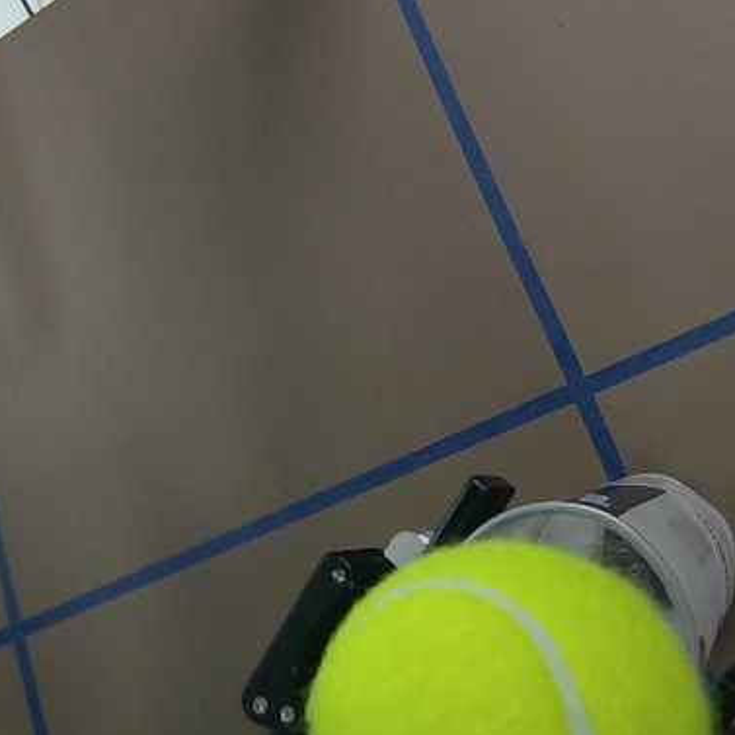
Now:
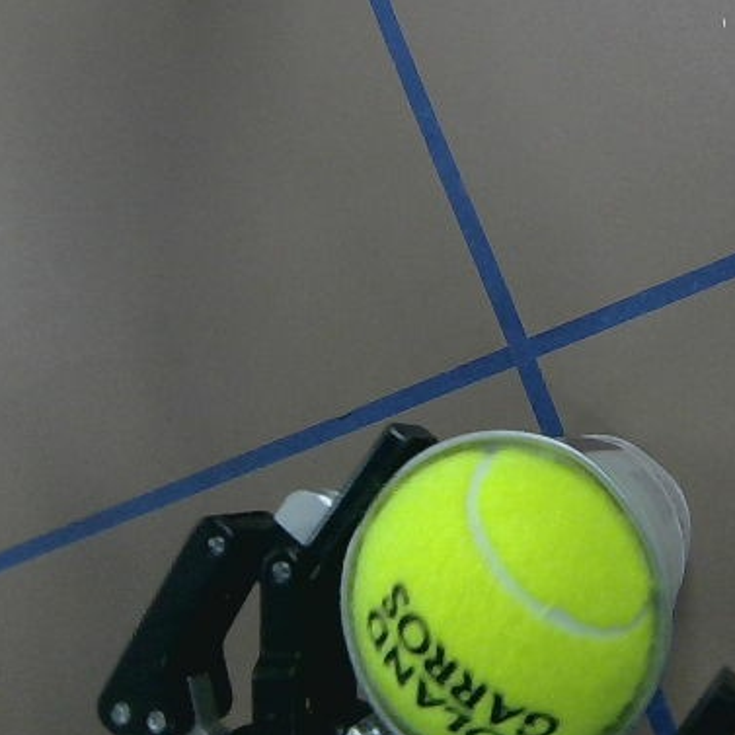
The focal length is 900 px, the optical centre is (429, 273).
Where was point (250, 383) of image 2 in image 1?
[336, 422]
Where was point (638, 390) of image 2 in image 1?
[688, 422]
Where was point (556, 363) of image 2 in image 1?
[612, 399]
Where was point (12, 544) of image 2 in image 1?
[131, 571]
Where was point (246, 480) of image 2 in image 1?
[338, 509]
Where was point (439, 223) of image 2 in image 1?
[500, 273]
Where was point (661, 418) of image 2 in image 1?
[711, 447]
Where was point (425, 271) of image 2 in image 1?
[489, 318]
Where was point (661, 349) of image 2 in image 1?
[708, 384]
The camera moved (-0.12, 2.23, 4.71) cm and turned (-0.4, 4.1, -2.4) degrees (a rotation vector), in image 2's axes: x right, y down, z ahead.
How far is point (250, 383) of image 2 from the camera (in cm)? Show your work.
Same point in image 1: (336, 422)
Lens distortion: small
Without the rotation = (336, 422) rotated by (0.4, -4.1, 2.4) degrees = (264, 412)
Shift in y = 412 - 383 = 29 px
Pixels from centre = 412 - 273 = 139 px
Depth = (focal length * move down - pixels from centre * move ahead) / shift = (900 * 2.23 - 139 * 4.71) / 29 = (2007 - 654.69) / 29 = 1352.31 / 29 = 46.6 cm
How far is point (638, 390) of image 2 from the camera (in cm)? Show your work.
Same point in image 1: (688, 422)
Lens distortion: small
Without the rotation = (688, 422) rotated by (0.4, -4.1, 2.4) degrees = (613, 422)
Shift in y = 422 - 390 = 32 px
Pixels from centre = 422 - 273 = 149 px
Depth = (focal length * move down - pixels from centre * move ahead) / shift = (900 * 2.23 - 149 * 4.71) / 32 = (2007 - 701.79) / 32 = 1305.21 / 32 = 40.8 cm
